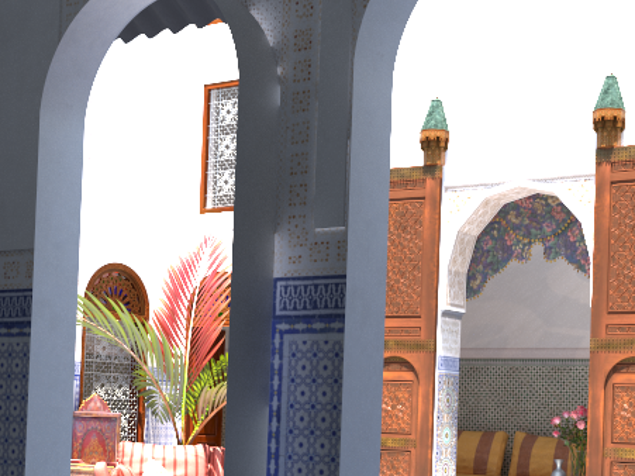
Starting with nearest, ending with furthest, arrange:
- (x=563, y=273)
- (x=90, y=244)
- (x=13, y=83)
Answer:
(x=13, y=83), (x=90, y=244), (x=563, y=273)

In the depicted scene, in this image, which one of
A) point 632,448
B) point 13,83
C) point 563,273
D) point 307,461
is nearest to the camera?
point 307,461

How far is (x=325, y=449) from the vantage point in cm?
270

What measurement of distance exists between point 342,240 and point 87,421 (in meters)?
6.00

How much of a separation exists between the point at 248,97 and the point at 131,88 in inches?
253

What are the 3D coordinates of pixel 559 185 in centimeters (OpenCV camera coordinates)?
(148, -32, 757)

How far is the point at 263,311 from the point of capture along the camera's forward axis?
282cm

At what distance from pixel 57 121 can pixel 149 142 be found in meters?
6.01

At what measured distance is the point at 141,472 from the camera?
24.4 ft

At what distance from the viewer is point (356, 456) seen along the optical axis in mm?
2542

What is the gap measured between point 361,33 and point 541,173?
17.0 ft

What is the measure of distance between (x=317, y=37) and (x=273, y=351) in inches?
28.3

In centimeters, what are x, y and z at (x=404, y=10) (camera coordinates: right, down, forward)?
(19, -48, 270)

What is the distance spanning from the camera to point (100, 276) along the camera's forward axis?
28.7 ft

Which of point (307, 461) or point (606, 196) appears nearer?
point (307, 461)

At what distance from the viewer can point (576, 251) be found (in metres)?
7.75

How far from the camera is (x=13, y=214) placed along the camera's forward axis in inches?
134

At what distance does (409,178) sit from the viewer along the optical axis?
8.15 m

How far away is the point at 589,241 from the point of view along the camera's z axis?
7400 millimetres

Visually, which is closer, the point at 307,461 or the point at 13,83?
the point at 307,461

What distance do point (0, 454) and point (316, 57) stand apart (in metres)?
1.39

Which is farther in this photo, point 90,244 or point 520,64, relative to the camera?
point 90,244

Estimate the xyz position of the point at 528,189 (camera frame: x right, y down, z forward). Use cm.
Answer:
(134, -30, 785)
